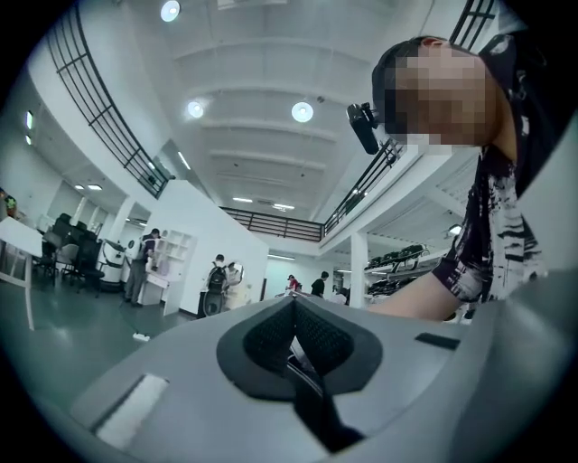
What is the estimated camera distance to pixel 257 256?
3.260m

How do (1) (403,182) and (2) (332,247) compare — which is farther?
(2) (332,247)

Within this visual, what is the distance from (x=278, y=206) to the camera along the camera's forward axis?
8591 millimetres

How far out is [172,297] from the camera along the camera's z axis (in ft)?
7.371

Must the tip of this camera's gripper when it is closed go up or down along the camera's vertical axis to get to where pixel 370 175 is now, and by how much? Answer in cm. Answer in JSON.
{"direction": "up", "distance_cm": 122.5}

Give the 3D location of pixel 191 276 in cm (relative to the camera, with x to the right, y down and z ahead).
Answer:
(-244.0, 114.0, 283.4)

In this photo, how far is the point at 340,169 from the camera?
481.4cm

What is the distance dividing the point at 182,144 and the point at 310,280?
7.516m

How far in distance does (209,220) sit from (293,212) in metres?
6.130

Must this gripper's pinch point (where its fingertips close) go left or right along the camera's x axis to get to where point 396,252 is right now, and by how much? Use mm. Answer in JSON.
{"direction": "right", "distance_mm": 1522}

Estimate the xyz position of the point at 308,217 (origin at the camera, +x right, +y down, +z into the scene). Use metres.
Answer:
(1.192, -0.825, 8.929)

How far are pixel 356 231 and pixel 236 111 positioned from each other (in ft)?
18.219

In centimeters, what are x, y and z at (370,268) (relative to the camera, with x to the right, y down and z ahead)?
(136.8, 65.1, 209.0)

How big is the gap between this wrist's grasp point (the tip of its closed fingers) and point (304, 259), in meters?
5.916

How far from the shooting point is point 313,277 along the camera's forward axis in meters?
5.633

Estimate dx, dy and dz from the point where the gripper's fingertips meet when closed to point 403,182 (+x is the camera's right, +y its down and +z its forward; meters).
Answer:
(1.495, -0.690, 1.352)

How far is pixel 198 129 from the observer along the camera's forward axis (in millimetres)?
4271

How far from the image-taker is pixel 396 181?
61.93 inches

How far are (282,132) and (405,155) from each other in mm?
4657

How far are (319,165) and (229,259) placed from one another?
5.293 meters

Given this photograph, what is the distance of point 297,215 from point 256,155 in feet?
15.330

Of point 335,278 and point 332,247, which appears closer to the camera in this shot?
point 332,247

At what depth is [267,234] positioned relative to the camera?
478.3 centimetres

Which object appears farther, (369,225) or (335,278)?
(335,278)

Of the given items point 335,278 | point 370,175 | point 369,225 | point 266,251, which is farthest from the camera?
point 335,278

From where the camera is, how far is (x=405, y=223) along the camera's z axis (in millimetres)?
2473

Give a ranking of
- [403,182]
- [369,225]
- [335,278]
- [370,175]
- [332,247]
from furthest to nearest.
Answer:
[335,278] → [332,247] → [370,175] → [369,225] → [403,182]
